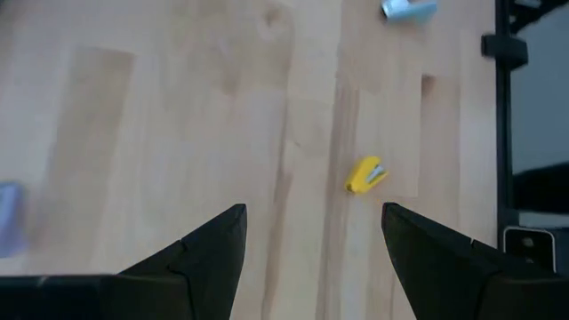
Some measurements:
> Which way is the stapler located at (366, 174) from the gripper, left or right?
right
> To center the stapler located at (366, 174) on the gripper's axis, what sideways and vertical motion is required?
2.4 inches to the right and 1.7 inches down
